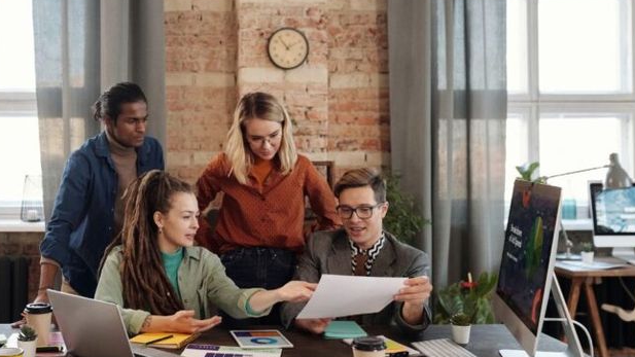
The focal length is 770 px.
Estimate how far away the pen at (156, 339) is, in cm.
212.0
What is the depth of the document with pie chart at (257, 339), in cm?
217.0
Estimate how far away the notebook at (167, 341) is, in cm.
212.1
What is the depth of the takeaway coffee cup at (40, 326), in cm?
211.3
